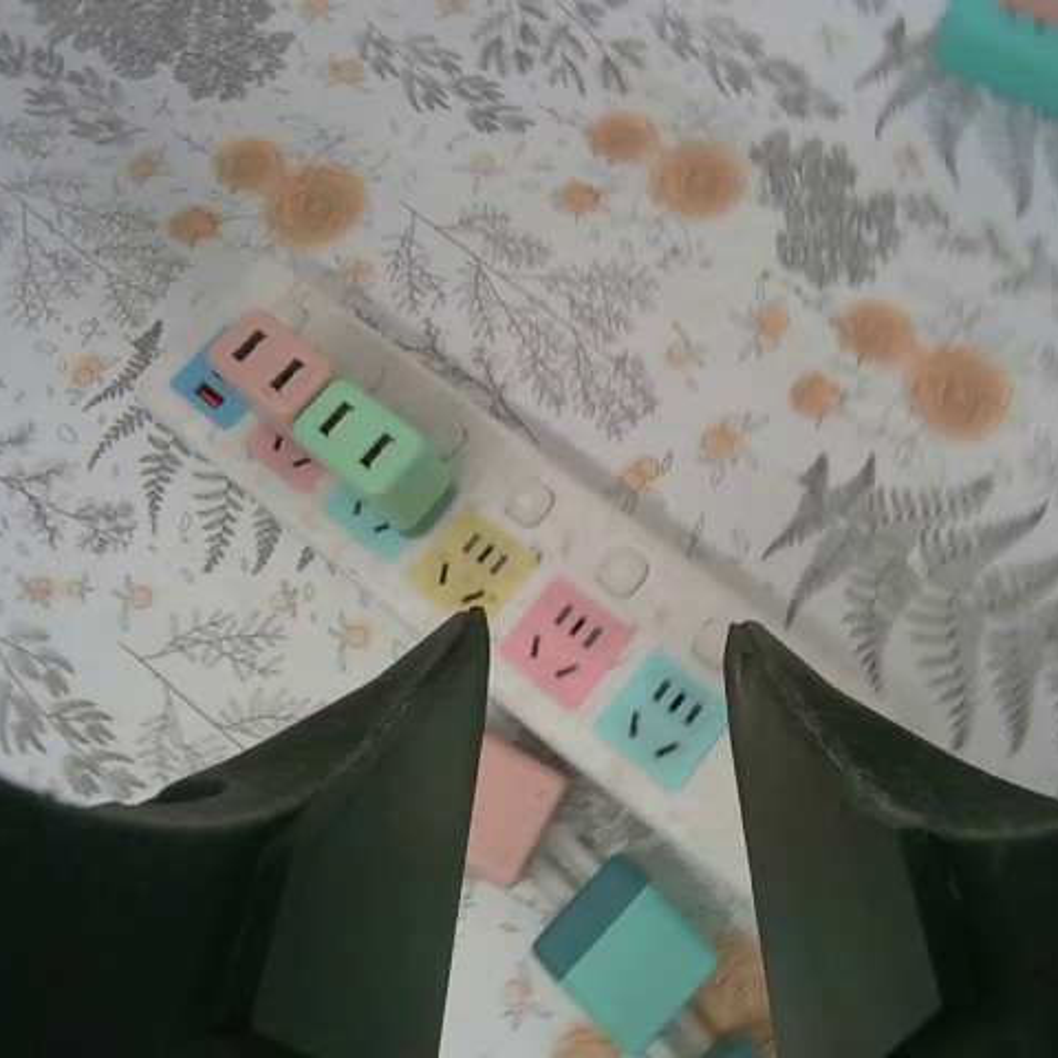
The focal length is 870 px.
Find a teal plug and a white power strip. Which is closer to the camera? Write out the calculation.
Teal plug: at (622, 953), depth ≈ 26.4 cm
White power strip: at (677, 611), depth ≈ 29.3 cm
Depths: 26.4 < 29.3
Answer: teal plug
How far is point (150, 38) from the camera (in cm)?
42.9
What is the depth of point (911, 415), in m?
0.345
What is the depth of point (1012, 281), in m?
0.362
